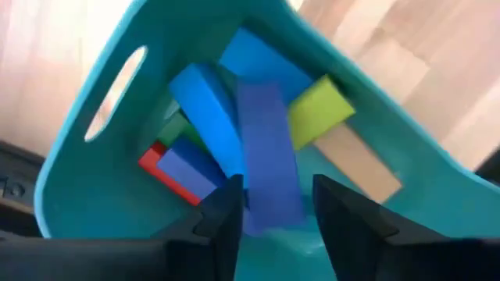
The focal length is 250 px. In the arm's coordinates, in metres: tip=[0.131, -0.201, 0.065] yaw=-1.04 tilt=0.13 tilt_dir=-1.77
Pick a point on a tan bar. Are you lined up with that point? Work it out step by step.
Tan bar: pixel (361, 165)
Spot straight below the gripper: (275, 187)
Error right in the image ≈ 0.076 m
Error up in the image ≈ -0.029 m (as if seen from straight overhead; perspective puts the point's pixel above the landing spot)
Image right, in the arm's axes = (cos(yaw), sin(yaw)) = (cos(-1.04), sin(-1.04)) = (0.506, -0.862)
Image up, in the arm's axes = (-sin(yaw), cos(yaw)) = (0.862, 0.506)
Move = error right · image right + error up · image up = 0.076 · (0.506, -0.862) + (-0.029) · (0.862, 0.506) = (0.013, -0.080) m
Target = tip + move = (0.131, -0.201) + (0.013, -0.080) = (0.144, -0.281) m
Length of the move = √(0.013² + (-0.080)²) = 0.081 m
Lined up (within 0.02 m)? 0.081 ≥ 0.02, so no
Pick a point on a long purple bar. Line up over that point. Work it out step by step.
Long purple bar: pixel (269, 148)
Spot straight below the gripper: (275, 187)
Error right in the image ≈ -0.002 m
Error up in the image ≈ 0.016 m
Image right, in the arm's axes = (cos(yaw), sin(yaw)) = (cos(-1.04), sin(-1.04)) = (0.506, -0.862)
Image up, in the arm's axes = (-sin(yaw), cos(yaw)) = (0.862, 0.506)
Move = error right · image right + error up · image up = -0.002 · (0.506, -0.862) + 0.016 · (0.862, 0.506) = (0.013, 0.010) m
Target = tip + move = (0.131, -0.201) + (0.013, 0.010) = (0.144, -0.191) m
Length of the move = √(0.013² + 0.010²) = 0.016 m
Lined up before the move (within 0.02 m)? 0.016 < 0.02, so yes
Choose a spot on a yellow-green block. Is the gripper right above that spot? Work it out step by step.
Yellow-green block: pixel (320, 111)
Spot straight below the gripper: (275, 187)
Error right in the image ≈ 0.028 m
Error up in the image ≈ 0.024 m
Image right, in the arm's axes = (cos(yaw), sin(yaw)) = (cos(-1.04), sin(-1.04)) = (0.506, -0.862)
Image up, in the arm's axes = (-sin(yaw), cos(yaw)) = (0.862, 0.506)
Move = error right · image right + error up · image up = 0.028 · (0.506, -0.862) + 0.024 · (0.862, 0.506) = (0.035, -0.012) m
Target = tip + move = (0.131, -0.201) + (0.035, -0.012) = (0.166, -0.213) m
Length of the move = √(0.035² + (-0.012)²) = 0.037 m
Lined up (within 0.02 m)? 0.037 ≥ 0.02, so no
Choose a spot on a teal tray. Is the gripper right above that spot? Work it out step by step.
Teal tray: pixel (87, 179)
Spot straight below the gripper: (275, 187)
Error right in the image ≈ -0.089 m
Error up in the image ≈ -0.003 m
Image right, in the arm's axes = (cos(yaw), sin(yaw)) = (cos(-1.04), sin(-1.04)) = (0.506, -0.862)
Image up, in the arm's axes = (-sin(yaw), cos(yaw)) = (0.862, 0.506)
Move = error right · image right + error up · image up = -0.089 · (0.506, -0.862) + (-0.003) · (0.862, 0.506) = (-0.048, 0.075) m
Target = tip + move = (0.131, -0.201) + (-0.048, 0.075) = (0.083, -0.126) m
Length of the move = √((-0.048)² + 0.075²) = 0.089 m
Lined up (within 0.02 m)? 0.089 ≥ 0.02, so no
